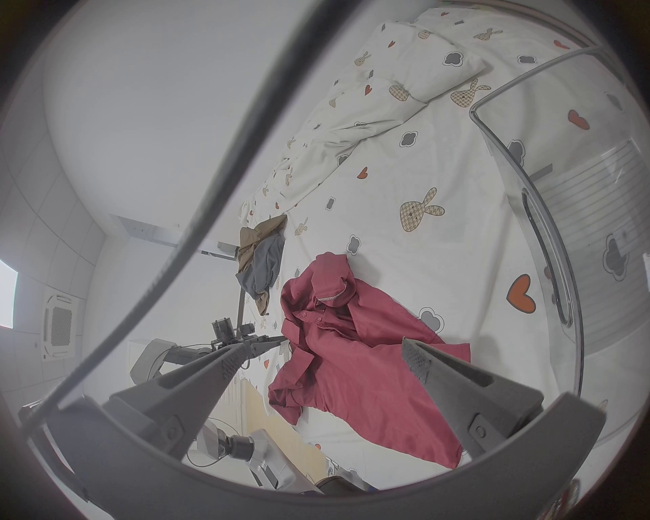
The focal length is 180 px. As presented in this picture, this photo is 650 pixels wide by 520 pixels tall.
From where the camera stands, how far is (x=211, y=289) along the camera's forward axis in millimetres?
2962

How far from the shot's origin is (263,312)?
814mm

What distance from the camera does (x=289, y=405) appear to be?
384mm

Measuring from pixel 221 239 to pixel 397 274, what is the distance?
257.9cm

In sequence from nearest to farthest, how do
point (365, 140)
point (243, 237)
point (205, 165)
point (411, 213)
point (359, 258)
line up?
point (411, 213)
point (359, 258)
point (365, 140)
point (243, 237)
point (205, 165)

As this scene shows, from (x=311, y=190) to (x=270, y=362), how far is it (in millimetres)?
711

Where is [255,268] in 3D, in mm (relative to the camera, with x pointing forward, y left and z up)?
(744, 307, -35)

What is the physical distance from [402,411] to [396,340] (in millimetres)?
109

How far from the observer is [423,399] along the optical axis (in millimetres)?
145

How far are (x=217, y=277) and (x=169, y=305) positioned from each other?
41.49 inches

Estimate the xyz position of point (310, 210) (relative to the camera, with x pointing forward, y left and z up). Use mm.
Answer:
(641, 55, 188)

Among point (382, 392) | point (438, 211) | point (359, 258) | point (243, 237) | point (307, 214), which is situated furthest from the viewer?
point (243, 237)

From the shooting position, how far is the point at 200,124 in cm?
77.2

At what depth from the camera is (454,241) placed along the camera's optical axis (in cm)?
21.3

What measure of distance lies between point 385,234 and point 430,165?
15.4cm

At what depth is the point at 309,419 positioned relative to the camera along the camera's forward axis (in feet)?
1.227

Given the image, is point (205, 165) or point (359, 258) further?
point (205, 165)

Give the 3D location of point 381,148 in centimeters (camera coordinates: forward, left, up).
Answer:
(37.4, -13.9, 27.7)

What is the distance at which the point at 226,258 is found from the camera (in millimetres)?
3450

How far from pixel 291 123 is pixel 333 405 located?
1.241 m

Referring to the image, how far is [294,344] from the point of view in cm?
45.3

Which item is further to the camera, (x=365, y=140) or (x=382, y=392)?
(x=365, y=140)

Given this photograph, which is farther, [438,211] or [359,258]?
[359,258]
